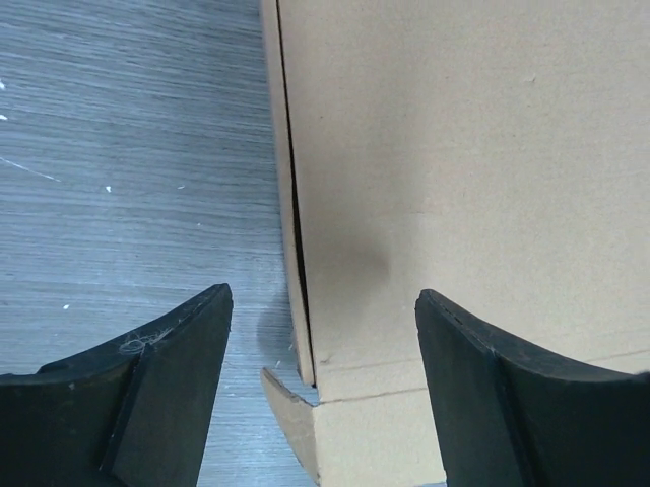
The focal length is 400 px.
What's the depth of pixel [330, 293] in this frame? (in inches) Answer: 6.6 in
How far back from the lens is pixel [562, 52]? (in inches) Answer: 6.2 in
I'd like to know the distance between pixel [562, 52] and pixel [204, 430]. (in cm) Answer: 19.2 cm
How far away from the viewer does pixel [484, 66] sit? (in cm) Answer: 15.5 cm
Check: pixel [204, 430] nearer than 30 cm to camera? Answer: Yes
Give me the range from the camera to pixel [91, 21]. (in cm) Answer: 18.6 cm
